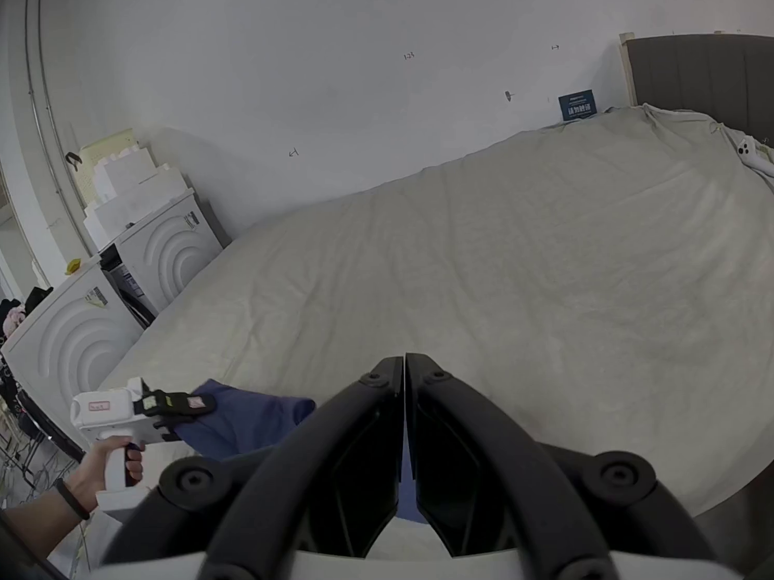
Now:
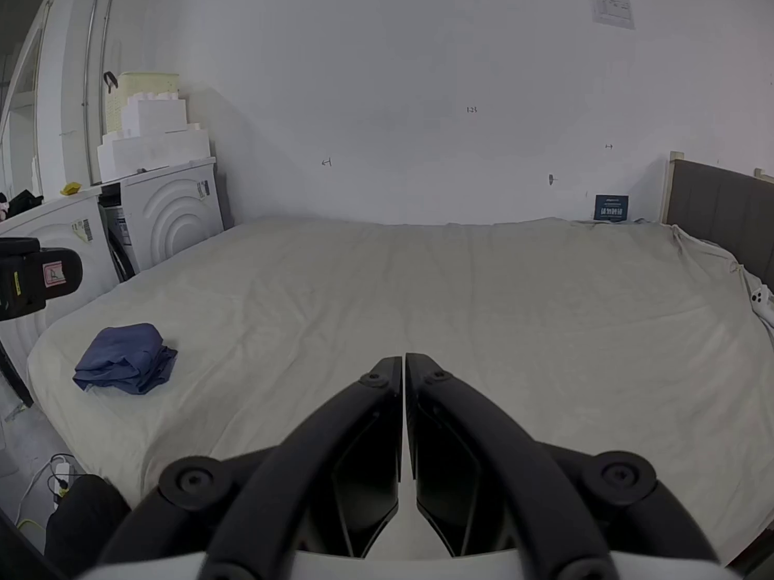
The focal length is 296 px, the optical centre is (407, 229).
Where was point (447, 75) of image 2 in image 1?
[374, 32]
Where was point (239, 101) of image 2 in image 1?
[196, 129]
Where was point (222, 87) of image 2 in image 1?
[176, 122]
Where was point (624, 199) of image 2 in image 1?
[588, 93]
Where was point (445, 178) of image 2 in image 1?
[406, 128]
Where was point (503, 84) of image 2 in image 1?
[431, 21]
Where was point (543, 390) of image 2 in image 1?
[530, 289]
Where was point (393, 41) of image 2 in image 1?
[314, 20]
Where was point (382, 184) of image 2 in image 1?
[351, 154]
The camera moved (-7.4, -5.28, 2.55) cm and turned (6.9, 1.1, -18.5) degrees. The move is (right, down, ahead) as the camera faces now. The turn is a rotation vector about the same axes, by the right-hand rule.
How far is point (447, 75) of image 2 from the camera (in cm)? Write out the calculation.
Match in image 1: (374, 32)
Lens distortion: too large to triangulate
Estimated depth ≈ 109.9 cm
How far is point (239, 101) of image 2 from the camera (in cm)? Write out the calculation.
Match in image 1: (196, 129)
Lens distortion: too large to triangulate
Estimated depth ≈ 127.0 cm
